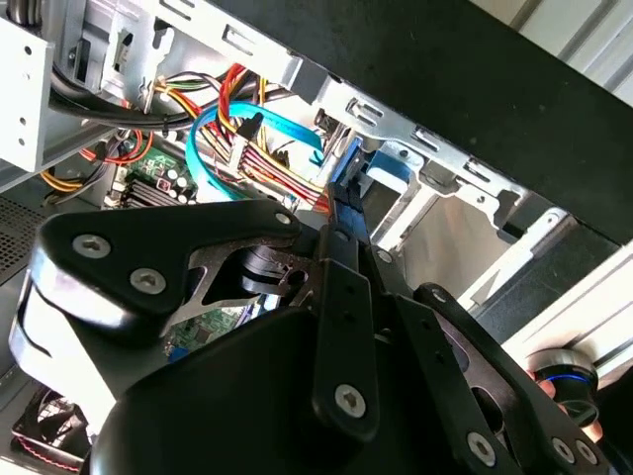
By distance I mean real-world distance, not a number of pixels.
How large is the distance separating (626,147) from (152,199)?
0.33 metres

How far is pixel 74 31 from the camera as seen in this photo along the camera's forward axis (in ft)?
0.92

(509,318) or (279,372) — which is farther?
(509,318)

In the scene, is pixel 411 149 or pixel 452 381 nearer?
pixel 452 381

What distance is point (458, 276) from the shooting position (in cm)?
23.0

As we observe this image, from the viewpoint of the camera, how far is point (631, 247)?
32.7 centimetres

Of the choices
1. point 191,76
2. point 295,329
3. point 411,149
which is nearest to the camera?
point 295,329

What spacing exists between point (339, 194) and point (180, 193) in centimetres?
22.1

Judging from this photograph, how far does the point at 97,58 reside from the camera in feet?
0.97

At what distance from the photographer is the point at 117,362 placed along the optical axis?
66 millimetres

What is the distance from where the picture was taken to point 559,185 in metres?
0.13

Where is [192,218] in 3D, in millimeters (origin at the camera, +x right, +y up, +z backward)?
(-29, 4, -94)

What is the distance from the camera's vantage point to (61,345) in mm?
69

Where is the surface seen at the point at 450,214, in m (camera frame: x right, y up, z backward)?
(0.098, 0.015, -0.282)

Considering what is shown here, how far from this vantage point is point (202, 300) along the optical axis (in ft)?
0.33

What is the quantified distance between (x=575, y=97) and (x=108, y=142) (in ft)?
1.01

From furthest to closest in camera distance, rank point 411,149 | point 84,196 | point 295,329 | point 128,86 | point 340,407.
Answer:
point 84,196
point 128,86
point 411,149
point 295,329
point 340,407

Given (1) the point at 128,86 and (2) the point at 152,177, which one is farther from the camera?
(2) the point at 152,177

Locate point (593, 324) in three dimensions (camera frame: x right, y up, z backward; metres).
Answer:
(0.268, -0.085, -0.372)

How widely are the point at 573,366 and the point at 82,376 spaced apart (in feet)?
1.46

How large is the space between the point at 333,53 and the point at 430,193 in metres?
0.07

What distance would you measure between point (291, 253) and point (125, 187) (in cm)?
27.1

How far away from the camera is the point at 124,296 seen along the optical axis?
2.63 inches
